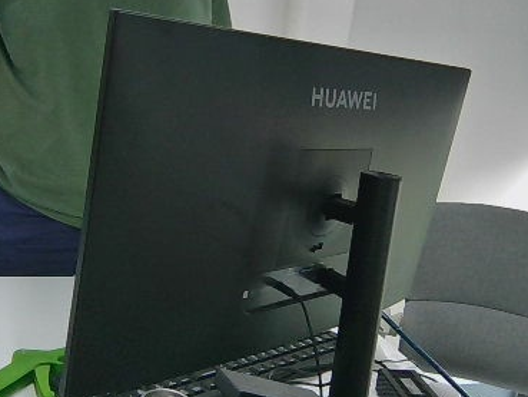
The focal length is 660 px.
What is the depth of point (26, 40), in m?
1.057
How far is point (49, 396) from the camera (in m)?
0.761
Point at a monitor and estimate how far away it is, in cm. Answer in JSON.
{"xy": [229, 132], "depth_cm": 56.1}
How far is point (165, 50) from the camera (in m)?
0.496
